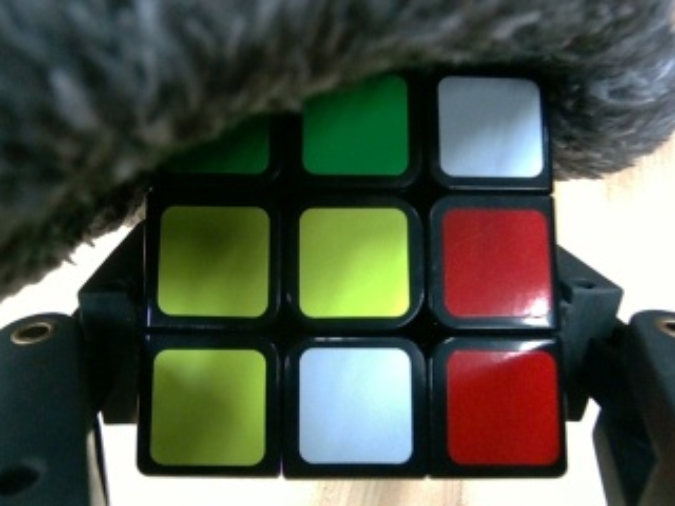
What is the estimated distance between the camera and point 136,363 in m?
0.072

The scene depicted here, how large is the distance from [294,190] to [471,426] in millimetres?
45

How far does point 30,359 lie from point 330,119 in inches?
2.24

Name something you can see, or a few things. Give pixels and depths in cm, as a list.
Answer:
- cube (355, 317): 7.1 cm

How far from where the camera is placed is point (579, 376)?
0.080 metres

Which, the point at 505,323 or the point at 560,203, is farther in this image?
the point at 560,203

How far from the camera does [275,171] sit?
0.072 meters

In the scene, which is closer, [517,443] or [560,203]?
[517,443]

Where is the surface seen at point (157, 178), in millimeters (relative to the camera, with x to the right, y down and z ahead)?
(-29, -12, 70)

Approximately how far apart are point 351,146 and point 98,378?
56mm

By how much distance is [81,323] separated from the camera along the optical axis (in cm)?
7.0

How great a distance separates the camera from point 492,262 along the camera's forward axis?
7.4 centimetres

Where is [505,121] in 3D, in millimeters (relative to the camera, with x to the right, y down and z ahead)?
(26, -21, 75)

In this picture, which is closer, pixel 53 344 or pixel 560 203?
pixel 53 344

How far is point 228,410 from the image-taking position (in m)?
0.069

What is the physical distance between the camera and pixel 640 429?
0.070m

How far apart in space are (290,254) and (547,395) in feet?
0.146

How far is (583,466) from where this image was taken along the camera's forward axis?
154mm
